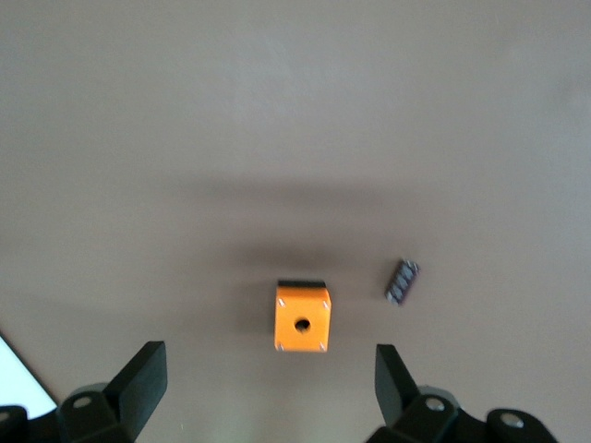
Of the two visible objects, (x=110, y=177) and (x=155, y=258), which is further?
(x=155, y=258)

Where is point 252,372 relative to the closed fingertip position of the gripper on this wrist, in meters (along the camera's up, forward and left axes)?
(-0.180, 0.407, 0.062)

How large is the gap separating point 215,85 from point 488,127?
0.368 meters

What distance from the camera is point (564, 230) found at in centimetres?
52.5

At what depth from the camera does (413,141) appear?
48.3 cm

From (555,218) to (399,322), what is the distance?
276 mm

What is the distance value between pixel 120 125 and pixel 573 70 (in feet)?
1.969

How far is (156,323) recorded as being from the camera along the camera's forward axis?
543mm

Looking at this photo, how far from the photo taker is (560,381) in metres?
0.596

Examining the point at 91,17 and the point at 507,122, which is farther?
the point at 507,122

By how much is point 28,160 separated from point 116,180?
0.385ft

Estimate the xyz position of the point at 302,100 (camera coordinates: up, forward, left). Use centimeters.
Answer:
(16.0, 46.5, -0.6)

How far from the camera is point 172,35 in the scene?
0.439m

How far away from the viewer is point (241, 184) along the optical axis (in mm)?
491

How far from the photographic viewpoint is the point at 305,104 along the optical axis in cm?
46.6

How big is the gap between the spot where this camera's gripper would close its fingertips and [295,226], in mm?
350

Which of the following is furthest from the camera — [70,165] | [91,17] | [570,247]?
[570,247]

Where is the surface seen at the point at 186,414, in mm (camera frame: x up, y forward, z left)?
(-319, 589, 186)

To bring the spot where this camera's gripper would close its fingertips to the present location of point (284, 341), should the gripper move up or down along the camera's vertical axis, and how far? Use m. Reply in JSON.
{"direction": "down", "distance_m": 0.101}

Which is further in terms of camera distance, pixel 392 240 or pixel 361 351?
pixel 361 351

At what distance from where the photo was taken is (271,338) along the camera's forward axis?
556mm

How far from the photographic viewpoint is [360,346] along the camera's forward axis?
565 millimetres

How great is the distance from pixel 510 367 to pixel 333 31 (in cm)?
58.6

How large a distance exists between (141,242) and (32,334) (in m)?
0.234

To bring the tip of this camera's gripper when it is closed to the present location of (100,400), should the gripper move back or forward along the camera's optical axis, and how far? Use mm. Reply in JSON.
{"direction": "back", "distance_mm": 55}

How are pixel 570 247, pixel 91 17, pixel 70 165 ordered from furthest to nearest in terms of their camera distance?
1. pixel 570 247
2. pixel 70 165
3. pixel 91 17

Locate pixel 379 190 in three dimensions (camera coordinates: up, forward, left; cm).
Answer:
(4.5, 50.0, -11.3)
